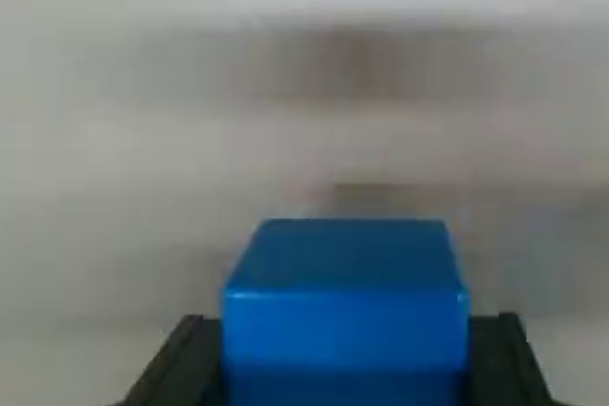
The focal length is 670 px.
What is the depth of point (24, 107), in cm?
23.1
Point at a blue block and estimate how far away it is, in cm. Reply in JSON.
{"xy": [341, 355], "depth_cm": 11.7}
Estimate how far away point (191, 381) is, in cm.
11.2
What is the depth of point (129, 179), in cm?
23.6
